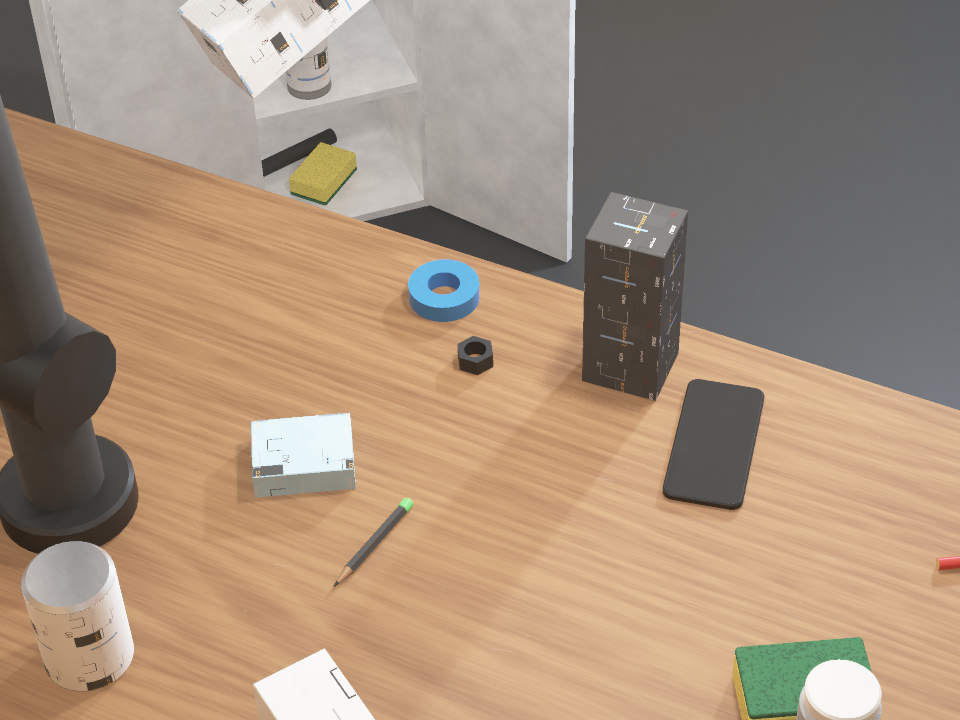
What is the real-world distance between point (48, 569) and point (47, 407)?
13.0 cm

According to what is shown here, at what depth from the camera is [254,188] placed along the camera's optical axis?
81.25 inches

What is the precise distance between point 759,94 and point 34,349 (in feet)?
6.297

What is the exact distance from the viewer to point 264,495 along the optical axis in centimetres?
175.8

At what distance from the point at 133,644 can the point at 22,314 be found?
0.297m

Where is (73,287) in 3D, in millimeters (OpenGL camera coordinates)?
(-404, 72, -1961)

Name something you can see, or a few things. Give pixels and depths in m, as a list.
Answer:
- nut (475, 348): 1.877 m
- box (302, 455): 1.757 m

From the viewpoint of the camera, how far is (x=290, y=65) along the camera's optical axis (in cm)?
170.9

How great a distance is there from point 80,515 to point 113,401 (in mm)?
174

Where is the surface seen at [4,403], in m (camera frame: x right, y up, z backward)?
(-0.386, -0.035, -1.603)

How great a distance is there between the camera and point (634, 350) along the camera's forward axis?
1.798 meters

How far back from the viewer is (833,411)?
181.9 centimetres

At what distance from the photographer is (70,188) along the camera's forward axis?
6.793 ft

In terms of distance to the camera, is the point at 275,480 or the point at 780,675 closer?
the point at 780,675

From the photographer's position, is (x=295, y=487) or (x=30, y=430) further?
(x=295, y=487)

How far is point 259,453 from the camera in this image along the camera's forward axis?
5.775ft

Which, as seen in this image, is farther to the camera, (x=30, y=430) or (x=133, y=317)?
(x=133, y=317)

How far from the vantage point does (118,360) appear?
1.887 meters
